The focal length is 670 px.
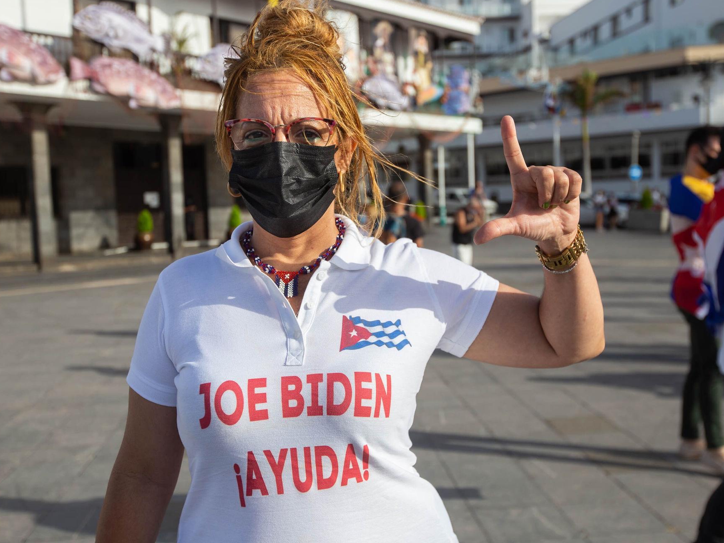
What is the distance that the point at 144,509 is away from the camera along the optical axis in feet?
5.36

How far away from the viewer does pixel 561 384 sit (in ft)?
20.4

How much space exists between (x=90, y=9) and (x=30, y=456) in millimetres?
14165

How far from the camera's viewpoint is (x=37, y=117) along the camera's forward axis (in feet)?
53.6

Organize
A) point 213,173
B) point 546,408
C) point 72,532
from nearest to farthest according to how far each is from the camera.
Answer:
point 72,532
point 546,408
point 213,173

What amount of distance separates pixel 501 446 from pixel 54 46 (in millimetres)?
15973

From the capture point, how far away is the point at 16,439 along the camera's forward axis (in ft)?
16.3

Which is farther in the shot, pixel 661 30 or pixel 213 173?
pixel 661 30

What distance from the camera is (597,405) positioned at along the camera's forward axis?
18.2 feet

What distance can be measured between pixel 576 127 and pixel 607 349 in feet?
141

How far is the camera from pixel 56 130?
20.2 m

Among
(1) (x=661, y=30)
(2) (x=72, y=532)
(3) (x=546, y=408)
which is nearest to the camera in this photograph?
(2) (x=72, y=532)

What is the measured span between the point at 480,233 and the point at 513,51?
69.2m

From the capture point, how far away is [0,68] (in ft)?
47.9

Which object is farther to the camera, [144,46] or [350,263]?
[144,46]

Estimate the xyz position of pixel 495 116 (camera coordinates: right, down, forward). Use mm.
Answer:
(10348, -11969, 51860)

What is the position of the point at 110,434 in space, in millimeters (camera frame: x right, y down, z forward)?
(-1908, 1234, 5075)

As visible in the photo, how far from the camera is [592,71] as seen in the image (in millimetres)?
45005

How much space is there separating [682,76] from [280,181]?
153 ft

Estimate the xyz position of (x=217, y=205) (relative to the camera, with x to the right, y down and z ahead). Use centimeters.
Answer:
(-534, -243, 2461)

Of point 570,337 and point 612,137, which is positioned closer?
point 570,337

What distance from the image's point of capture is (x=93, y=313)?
34.7ft

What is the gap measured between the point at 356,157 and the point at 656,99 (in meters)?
47.3
